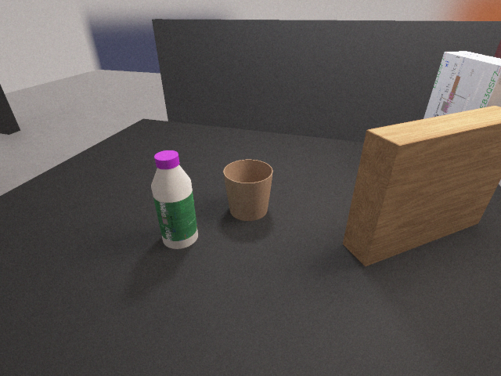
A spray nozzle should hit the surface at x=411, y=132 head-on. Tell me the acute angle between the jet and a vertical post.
0°
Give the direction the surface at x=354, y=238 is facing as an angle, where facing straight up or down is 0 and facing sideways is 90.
90°
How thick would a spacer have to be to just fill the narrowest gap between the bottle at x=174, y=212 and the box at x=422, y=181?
21.8 centimeters
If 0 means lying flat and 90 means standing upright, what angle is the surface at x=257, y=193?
85°
